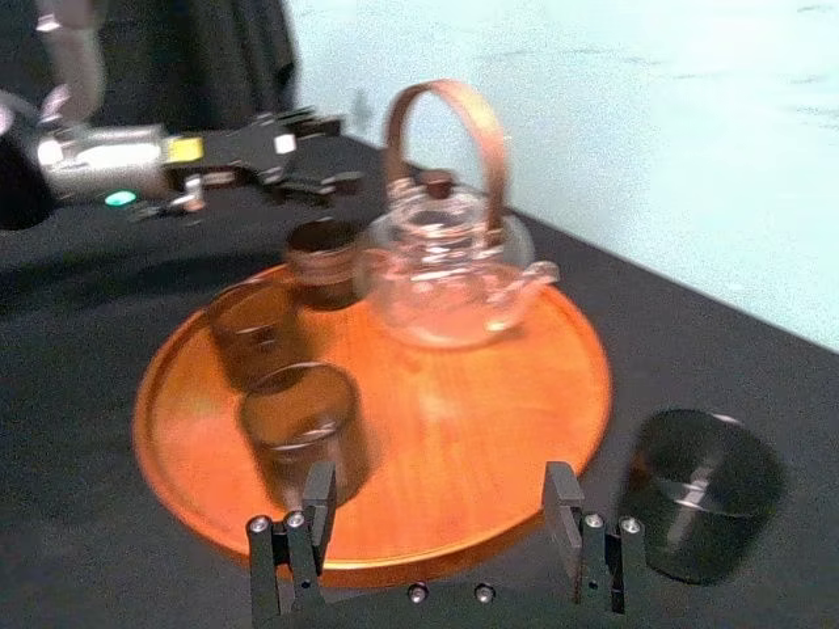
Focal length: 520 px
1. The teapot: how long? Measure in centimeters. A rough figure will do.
19 centimeters.
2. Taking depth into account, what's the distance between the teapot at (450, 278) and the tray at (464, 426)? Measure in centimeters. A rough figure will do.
11 centimeters.
